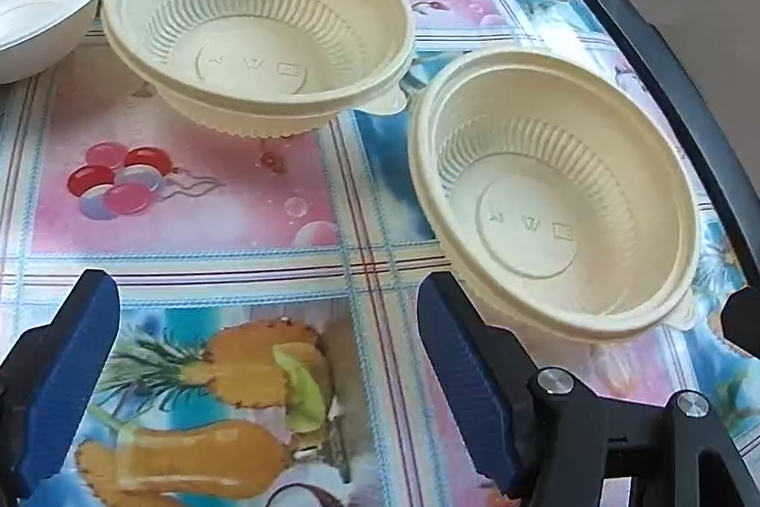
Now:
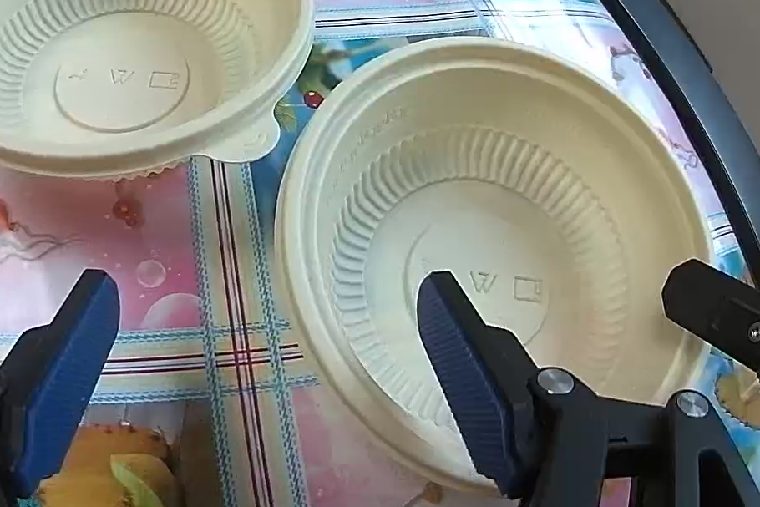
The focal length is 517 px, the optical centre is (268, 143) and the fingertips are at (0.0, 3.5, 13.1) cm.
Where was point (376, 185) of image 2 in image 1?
[453, 152]
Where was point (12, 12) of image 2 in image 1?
[158, 5]
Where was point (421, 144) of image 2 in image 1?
[483, 125]
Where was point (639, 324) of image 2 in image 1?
[646, 260]
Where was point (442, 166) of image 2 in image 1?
[497, 143]
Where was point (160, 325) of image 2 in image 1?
[307, 244]
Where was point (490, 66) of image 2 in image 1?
[539, 70]
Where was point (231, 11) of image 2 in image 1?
[336, 21]
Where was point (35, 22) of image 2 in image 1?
[174, 16]
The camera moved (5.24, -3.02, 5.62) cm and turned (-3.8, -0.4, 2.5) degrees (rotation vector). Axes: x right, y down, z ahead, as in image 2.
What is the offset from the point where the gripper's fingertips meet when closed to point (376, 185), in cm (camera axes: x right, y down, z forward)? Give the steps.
Match in image 1: (453, 152)
Lens distortion: too large to triangulate
Depth by eye ≈ 17.4 cm
Right of the camera = (x − centre x) × depth / focal length = (376 − 268) × 17.4 / 517 = 3.6 cm
Down from the camera = (y − centre y) × depth / focal length = (185 − 143) × 17.4 / 517 = 1.4 cm
From the fingertips = (right, down, depth) − fingertips = (3.6, 1.4, 17.4) − (0.0, 3.5, 13.1) = (3.6, -2.1, 4.3) cm
Between the fingers? no
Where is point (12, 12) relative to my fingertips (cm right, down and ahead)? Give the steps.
Match in image 1: (158, 5)
Lens distortion: too large to triangulate
Depth by eye ≈ 19.7 cm
Right of the camera ≈ -11.0 cm
Down from the camera ≈ -5.6 cm
From the fingertips = (right, down, depth) − fingertips = (-11.0, -5.6, 19.7) − (0.0, 3.5, 13.1) = (-11.0, -9.1, 6.6) cm
Between the fingers? no
